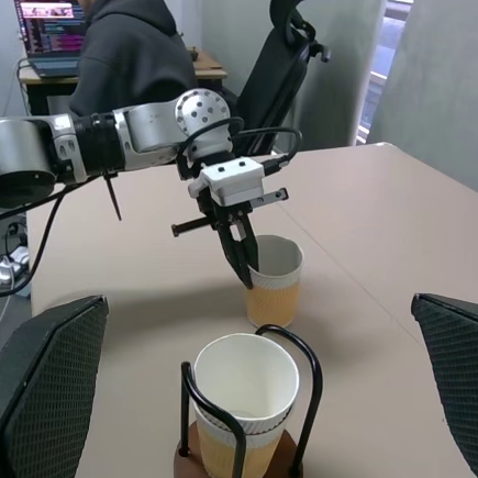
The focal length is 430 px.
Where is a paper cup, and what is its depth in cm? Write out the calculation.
Position in the image: (273, 297)
Opposite edges: (252, 279), (299, 284)
Size in pixels = √((299 - 252)² + (284 - 279)²) = 47 px
Actual size ≈ 4.9 cm
Distance = focal length · actual size / size in pixels = 430 · 4.9 / 47 = 44.8 cm
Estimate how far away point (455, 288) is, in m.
0.540
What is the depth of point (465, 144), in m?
0.940
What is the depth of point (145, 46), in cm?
109.9
